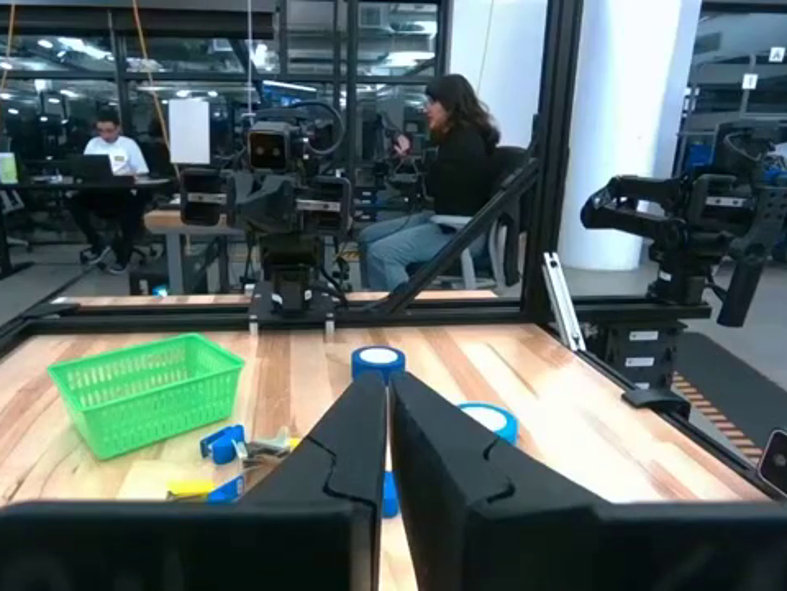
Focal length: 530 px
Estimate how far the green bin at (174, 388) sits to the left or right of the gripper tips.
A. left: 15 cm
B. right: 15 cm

A.

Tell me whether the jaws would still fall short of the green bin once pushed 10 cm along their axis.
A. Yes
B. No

A.

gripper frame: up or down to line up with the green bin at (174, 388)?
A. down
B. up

A.

